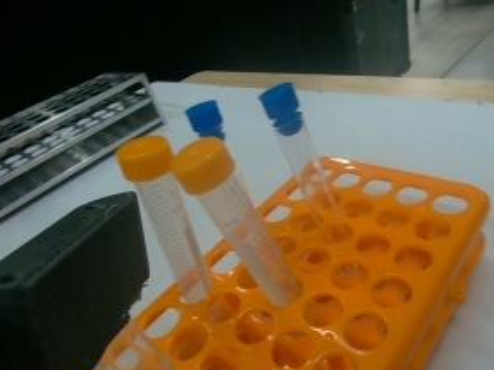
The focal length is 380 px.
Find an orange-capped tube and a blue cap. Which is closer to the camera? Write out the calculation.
Orange-capped tube: at (202, 166), depth ≈ 12.6 cm
Blue cap: at (202, 114), depth ≈ 17.7 cm
Compare the depths: 12.6 < 17.7
Closer to the camera: orange-capped tube
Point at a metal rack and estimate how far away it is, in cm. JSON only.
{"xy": [6, 164], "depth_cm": 41.4}
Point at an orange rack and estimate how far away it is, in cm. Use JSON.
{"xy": [329, 353], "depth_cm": 15.1}
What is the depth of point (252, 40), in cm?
132.0
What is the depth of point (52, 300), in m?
0.061
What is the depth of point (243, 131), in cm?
45.2
